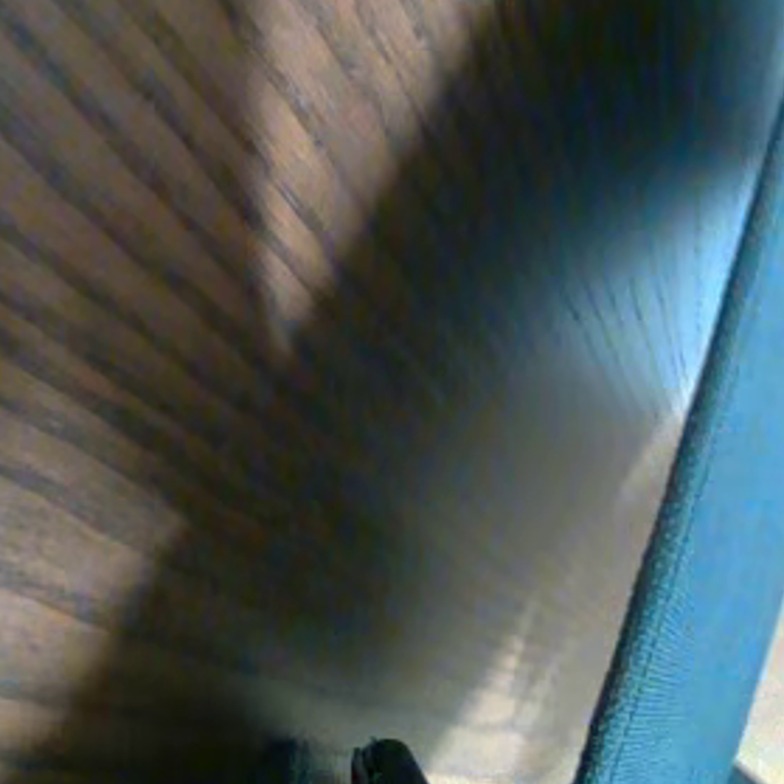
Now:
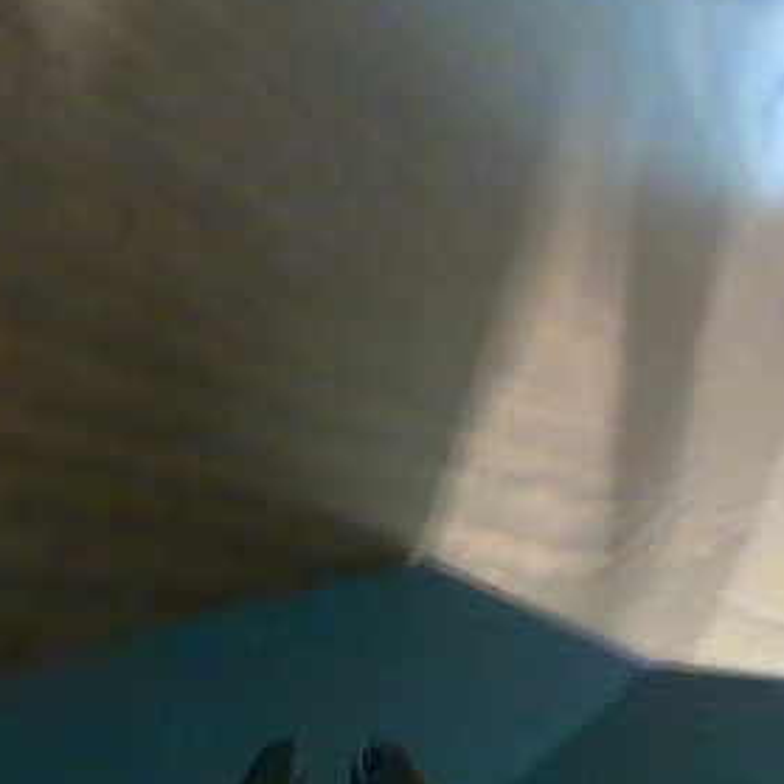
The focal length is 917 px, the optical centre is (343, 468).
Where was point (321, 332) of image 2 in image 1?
[387, 614]
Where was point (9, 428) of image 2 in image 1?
[81, 735]
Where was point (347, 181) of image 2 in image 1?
[460, 476]
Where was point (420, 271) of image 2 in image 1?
[485, 552]
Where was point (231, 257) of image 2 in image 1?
[342, 552]
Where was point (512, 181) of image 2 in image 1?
[583, 469]
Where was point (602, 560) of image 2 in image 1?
out of view
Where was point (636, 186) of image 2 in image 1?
[666, 467]
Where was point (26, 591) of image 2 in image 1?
out of view
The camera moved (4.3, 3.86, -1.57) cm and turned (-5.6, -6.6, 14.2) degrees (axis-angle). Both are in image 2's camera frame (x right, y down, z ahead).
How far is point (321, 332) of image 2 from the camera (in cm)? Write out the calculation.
Same point in image 1: (387, 614)
Lens distortion: small
Corrected for the turn = (387, 614) rotated by (5.6, 6.6, -14.2) degrees = (516, 497)
Shift in x = 516 − 321 = 195 px
Pixels from centre = 516 − 343 = 173 px
Depth = (focal length × move right − pixels from centre × move ahead) ÷ shift = (917 × 4.3 − 173 × (-1.57)) ÷ 195 = (3943.1 − (-271.61)) ÷ 195 = 4214.71 ÷ 195 = 21.6 cm
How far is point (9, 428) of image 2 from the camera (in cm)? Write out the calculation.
Same point in image 1: (81, 735)
Lens distortion: small
Corrected for the turn = (81, 735) rotated by (5.6, 6.6, -14.2) degrees = (255, 677)
Shift in y = 677 − 428 = 249 px
Pixels from centre = 677 − 468 = 209 px
Depth = (focal length × move down − pixels from centre × move ahead) ÷ shift = (917 × 3.86 − 209 × (-1.57)) ÷ 249 = (3539.62 − (-328.13)) ÷ 249 = 3867.75 ÷ 249 = 15.5 cm
